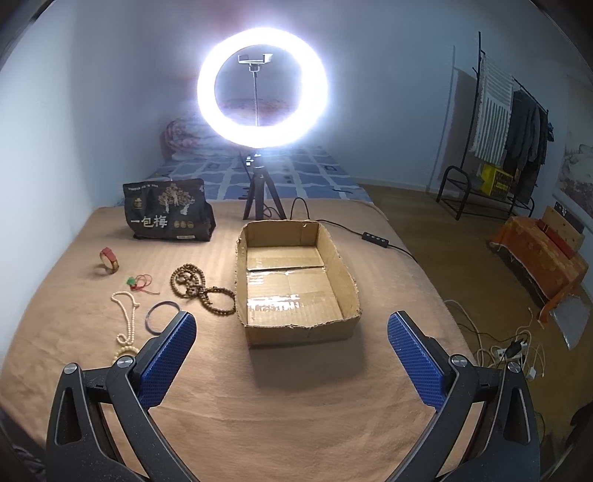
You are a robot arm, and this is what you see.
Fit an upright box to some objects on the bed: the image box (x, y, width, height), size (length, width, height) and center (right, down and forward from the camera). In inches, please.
cardboard box: [236, 220, 125, 126]; [10.5, 7.3, 2.6]; [-0.4, 2.3, 15.5] in

